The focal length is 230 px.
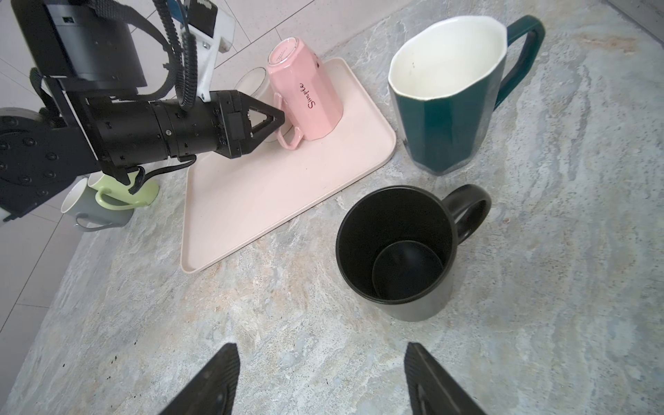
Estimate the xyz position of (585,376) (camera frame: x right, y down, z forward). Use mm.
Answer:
(185, 101, 162)

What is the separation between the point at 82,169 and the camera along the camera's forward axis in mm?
217

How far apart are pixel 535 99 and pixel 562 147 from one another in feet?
0.209

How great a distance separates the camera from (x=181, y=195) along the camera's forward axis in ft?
1.645

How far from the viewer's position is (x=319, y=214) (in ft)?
1.047

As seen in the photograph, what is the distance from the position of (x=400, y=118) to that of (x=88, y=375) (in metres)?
0.619

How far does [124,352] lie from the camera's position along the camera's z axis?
385 millimetres

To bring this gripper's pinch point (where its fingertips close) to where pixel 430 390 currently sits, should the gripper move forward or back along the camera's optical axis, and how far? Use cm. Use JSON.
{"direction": "back", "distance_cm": 2.3}

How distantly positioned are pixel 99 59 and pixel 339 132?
0.272 metres

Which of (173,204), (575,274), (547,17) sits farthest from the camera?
(173,204)

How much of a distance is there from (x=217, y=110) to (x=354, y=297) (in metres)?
0.254

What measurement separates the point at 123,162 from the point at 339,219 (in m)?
0.243

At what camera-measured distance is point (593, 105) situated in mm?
226

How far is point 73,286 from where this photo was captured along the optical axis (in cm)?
56.6

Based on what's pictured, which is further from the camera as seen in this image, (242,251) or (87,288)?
(87,288)

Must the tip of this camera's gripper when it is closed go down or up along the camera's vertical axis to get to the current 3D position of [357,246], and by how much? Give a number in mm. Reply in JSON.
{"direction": "up", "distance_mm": 29}

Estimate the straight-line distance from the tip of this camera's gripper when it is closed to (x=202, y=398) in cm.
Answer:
4.5

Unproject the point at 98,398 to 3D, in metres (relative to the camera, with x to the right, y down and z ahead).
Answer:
(-0.356, 0.265, 0.369)

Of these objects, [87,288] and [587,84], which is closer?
[587,84]

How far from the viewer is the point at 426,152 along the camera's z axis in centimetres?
22.8

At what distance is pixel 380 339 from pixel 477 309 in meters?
0.090

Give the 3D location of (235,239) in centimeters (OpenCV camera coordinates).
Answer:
(-13.8, 3.0, 37.1)

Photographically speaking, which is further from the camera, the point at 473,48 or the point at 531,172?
the point at 531,172

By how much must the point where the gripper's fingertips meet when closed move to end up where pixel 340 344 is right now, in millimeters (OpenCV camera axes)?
(19, 70, 146)

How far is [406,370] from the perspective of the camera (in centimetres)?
9.3

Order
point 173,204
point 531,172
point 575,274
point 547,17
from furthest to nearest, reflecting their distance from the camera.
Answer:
point 173,204
point 547,17
point 531,172
point 575,274

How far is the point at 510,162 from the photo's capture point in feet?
0.784
